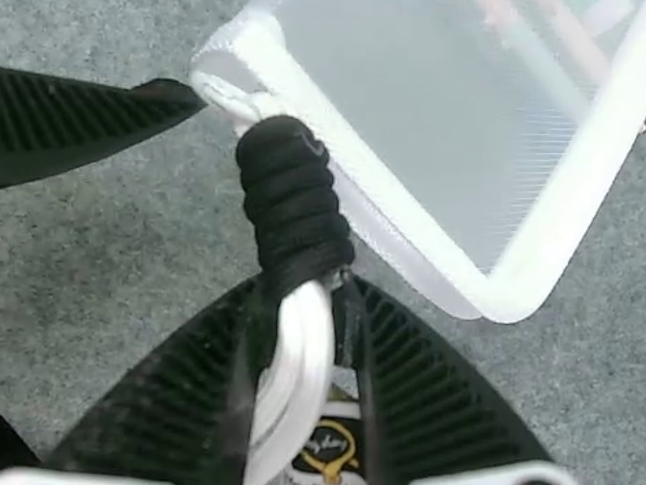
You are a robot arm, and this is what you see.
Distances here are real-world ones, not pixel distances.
Measure how far pixel (21,140) and pixel (521,336) are from each other. Approximately 23.1 centimeters.
i need the depth for pixel (21,140) Approximately 12.1 centimeters.
Checking: how far is pixel (217,167) from my camera right now? Approximately 26.7 centimeters.
Guess how far pixel (105,185) is from the lens. Approximately 26.6 centimeters.
